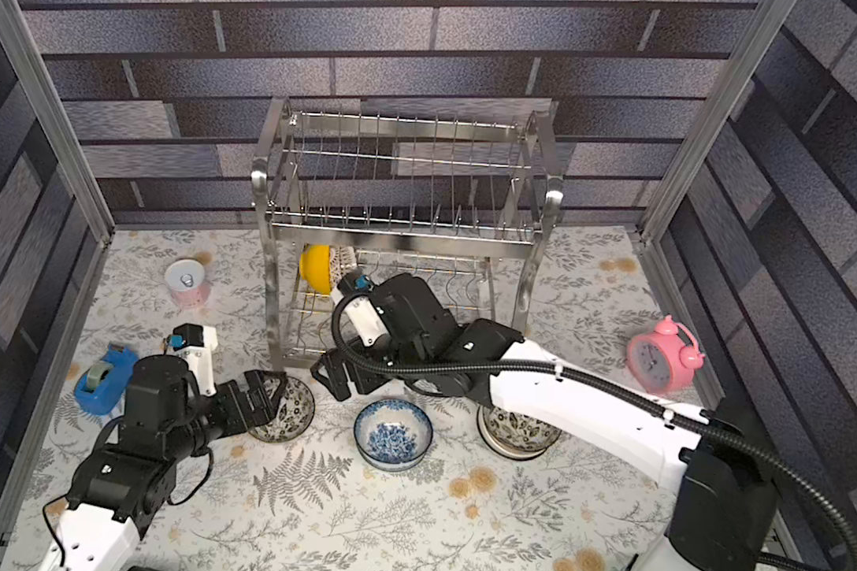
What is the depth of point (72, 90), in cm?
102.2
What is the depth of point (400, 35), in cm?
95.4
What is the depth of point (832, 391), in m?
0.797
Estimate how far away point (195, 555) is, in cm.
82.1
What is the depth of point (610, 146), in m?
1.133
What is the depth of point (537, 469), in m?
0.904
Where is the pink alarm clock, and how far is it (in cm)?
(665, 359), 92.0 cm
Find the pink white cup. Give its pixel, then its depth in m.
(186, 279), 1.068 m
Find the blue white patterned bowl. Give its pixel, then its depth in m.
(391, 435), 0.905 m
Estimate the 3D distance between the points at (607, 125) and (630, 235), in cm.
27.0
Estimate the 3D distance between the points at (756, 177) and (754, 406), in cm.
38.3
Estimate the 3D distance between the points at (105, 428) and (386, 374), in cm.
31.8
